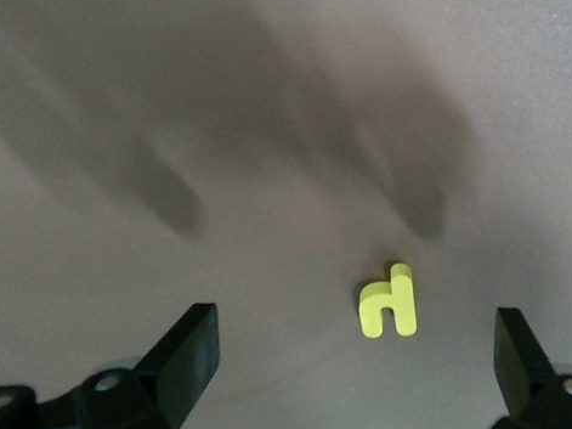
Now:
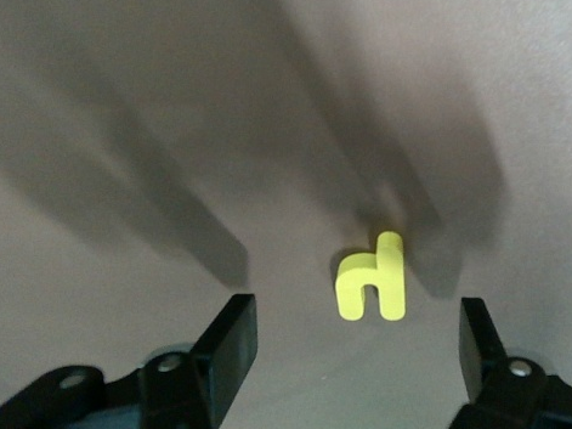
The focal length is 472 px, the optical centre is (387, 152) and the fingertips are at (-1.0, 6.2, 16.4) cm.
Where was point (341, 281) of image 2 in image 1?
[363, 305]
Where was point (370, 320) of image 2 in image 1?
[388, 336]
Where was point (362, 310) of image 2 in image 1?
[381, 328]
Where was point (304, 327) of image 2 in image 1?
[333, 345]
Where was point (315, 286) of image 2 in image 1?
[339, 308]
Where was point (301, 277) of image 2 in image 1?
[326, 300]
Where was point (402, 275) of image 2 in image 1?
[413, 298]
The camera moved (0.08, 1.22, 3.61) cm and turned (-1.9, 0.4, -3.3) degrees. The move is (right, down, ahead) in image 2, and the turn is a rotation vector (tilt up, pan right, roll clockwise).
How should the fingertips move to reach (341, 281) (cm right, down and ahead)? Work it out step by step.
In image 1: (363, 305)
Lens distortion: small
With the camera's turn undone = (363, 305) rotated by (1.9, -0.4, 3.3) degrees = (352, 286)
Parallax in x = 352 - 341 = 11 px
Pixels from centre = 352 - 387 = -35 px
Depth = (focal length · move right - pixels from centre · move ahead) / parallax = (472 · 0.08 - (-35) · 3.61) / 11 = (37.76 - (-126.35)) / 11 = 164.11 / 11 = 14.9 cm
Right of the camera = (x - centre x) · depth / focal length = (341 - 387) · 14.9 / 472 = -1.5 cm
Down from the camera = (y - centre y) · depth / focal length = (281 - 152) · 14.9 / 472 = 4.1 cm
Offset = (right, down, depth) - fingertips = (-1.5, 4.1, 14.9) - (-1.0, 6.2, 16.4) = (-0.5, -2.1, -1.5) cm
Is that point where the fingertips would close? no
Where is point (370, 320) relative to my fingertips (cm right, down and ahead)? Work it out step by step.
In image 1: (388, 336)
Lens distortion: small
With the camera's turn undone = (388, 336) rotated by (1.9, -0.4, 3.3) degrees = (375, 318)
Parallax in x = 375 - 370 = 5 px, too small to triangulate
Depth by eye ≈ 17.4 cm
Right of the camera = (x - centre x) · depth / focal length = (370 - 387) · 17.4 / 472 = -0.6 cm
Down from the camera = (y - centre y) · depth / focal length = (320 - 152) · 17.4 / 472 = 6.2 cm
Offset = (right, down, depth) - fingertips = (-0.6, 6.2, 17.4) - (-1.0, 6.2, 16.4) = (0.4, 0.0, 1.0) cm
Is that point where the fingertips would close? maybe
